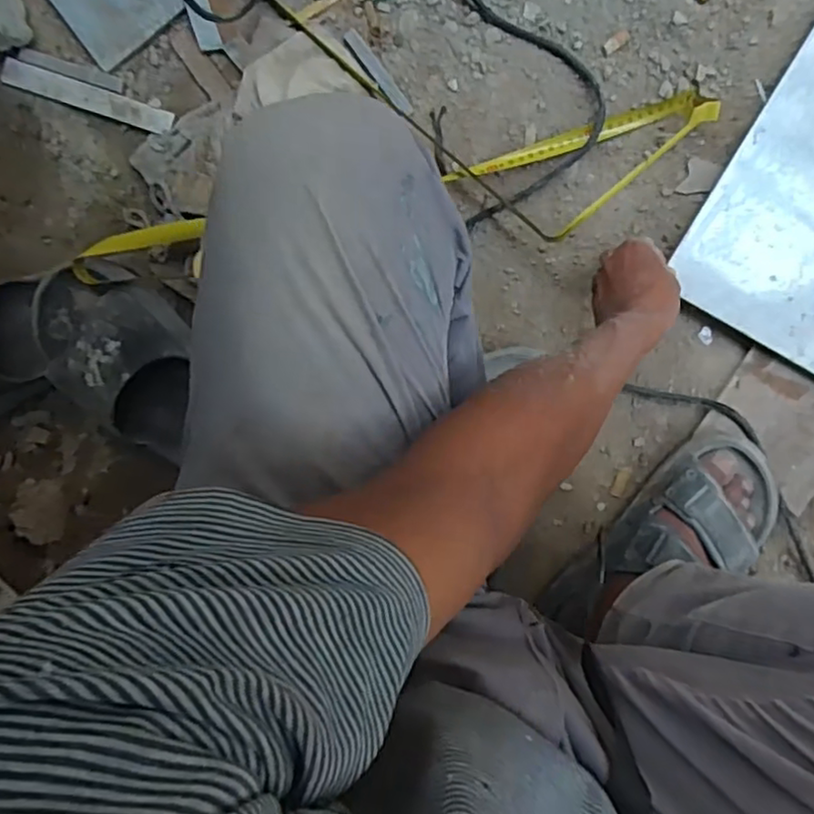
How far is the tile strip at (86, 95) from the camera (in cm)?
66.4
